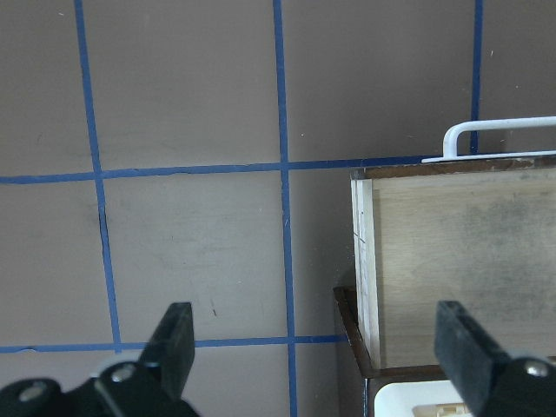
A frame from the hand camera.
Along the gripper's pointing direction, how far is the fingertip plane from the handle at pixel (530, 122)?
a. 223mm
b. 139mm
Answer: a
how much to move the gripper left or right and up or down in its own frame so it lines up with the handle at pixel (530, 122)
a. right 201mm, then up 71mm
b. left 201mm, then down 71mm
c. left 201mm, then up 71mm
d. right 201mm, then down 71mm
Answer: a
